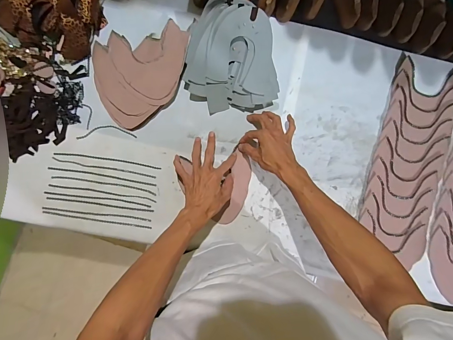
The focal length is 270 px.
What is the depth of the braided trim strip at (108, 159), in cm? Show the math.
Edge pixels: (53, 158), (159, 167)
True size ≈ 24.2 cm
Size in the image = √((159 − 53)² + (167 − 158)²) = 106 px
Distance from the camera = focal length × true size ÷ size in the image = 270 × 24.2 ÷ 106 = 61.6 cm
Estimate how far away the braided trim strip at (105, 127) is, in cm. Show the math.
Edge pixels: (76, 136), (137, 136)
True size ≈ 13.8 cm
Size in the image = 137 − 76 = 61 px
Distance from the camera = focal length × true size ÷ size in the image = 270 × 13.8 ÷ 61 = 61.1 cm
